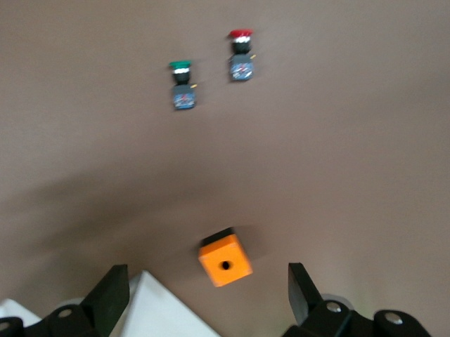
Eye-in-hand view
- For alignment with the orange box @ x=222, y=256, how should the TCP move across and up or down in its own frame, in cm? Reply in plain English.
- Shift 0.6 centimeters to the right and 14.5 centimeters down.
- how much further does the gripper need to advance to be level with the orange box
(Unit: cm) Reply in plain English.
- 33.6 centimeters ahead.
